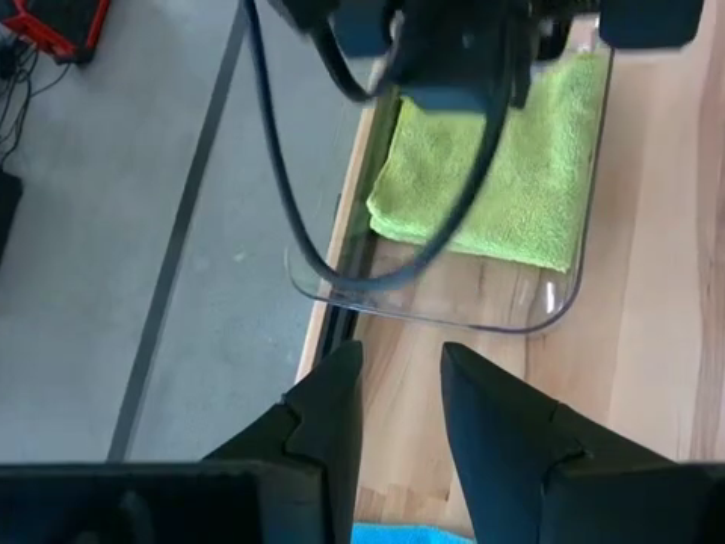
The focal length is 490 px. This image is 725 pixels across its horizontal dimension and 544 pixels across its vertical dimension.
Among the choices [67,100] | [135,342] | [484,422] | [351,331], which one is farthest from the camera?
[67,100]

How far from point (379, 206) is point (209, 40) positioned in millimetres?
1811

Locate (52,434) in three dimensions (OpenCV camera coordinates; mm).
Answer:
(-1092, 572, 1688)

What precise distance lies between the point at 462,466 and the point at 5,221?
8.175 ft

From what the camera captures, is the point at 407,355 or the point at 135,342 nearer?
the point at 407,355

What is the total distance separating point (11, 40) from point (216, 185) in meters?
1.65

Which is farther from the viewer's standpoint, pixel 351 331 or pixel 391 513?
pixel 351 331

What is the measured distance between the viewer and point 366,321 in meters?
0.39

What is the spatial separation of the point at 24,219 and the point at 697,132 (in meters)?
2.41

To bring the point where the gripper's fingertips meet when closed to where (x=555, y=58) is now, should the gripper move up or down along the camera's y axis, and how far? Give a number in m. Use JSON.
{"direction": "up", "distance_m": 0.131}

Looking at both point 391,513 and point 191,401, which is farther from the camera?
point 191,401

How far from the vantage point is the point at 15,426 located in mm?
1773

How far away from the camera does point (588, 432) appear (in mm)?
65

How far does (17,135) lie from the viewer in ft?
7.34

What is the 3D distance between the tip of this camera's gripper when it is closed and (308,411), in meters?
0.04

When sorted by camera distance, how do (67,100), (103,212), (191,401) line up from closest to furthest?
(191,401) < (103,212) < (67,100)

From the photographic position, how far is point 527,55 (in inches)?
8.59

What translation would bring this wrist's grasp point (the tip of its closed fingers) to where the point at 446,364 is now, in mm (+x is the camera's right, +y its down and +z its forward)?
(8, -1, -10)

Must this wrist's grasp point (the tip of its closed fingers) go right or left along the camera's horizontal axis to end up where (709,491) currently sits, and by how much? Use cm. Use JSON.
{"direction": "right", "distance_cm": 1.6}

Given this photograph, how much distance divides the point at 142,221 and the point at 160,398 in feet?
2.12

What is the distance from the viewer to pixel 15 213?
2083 millimetres

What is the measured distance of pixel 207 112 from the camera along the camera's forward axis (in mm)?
1759

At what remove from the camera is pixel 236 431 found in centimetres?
138.6

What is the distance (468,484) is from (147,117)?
2.10 m

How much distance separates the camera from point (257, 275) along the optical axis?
58.52 inches

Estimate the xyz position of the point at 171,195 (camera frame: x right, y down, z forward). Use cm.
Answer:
(-68.0, -27.1, 173.2)

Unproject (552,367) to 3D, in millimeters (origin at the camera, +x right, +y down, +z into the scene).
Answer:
(125, 64, 324)
